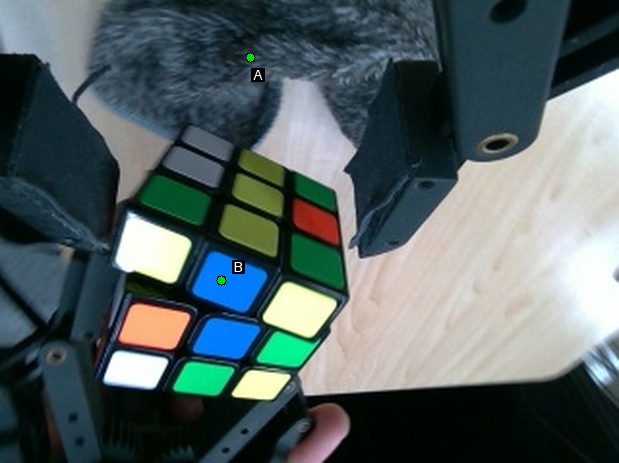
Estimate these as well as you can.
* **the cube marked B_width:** 5.9 cm
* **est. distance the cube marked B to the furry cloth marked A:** 8.6 cm
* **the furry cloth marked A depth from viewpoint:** 15.0 cm
